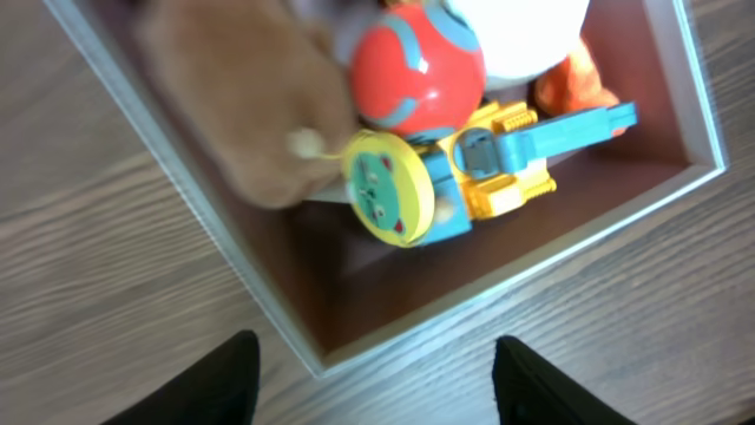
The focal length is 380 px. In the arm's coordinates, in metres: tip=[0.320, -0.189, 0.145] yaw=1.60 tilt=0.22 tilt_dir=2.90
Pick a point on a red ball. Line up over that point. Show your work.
Red ball: pixel (418, 66)
Spot straight below the gripper: (366, 236)
Gap right in the picture ≈ 0.018 m
Gap up in the picture ≈ 0.075 m
Picture right, in the arm's axes = (cos(yaw), sin(yaw)) = (cos(1.60), sin(1.60)) = (-0.029, 1.000)
Picture up, in the arm's axes = (-sin(yaw), cos(yaw)) = (-1.000, -0.029)
Move = gap right × picture right + gap up × picture up = 0.018 × (-0.029, 1.000) + 0.075 × (-1.000, -0.029) = (-0.076, 0.016) m
New position = tip + move = (0.320, -0.189) + (-0.076, 0.016) = (0.244, -0.173) m
Length of the move = √((-0.076)² + 0.016²) = 0.078 m
Lined up before moving (within 0.02 m)? 0.078 ≥ 0.02, so no
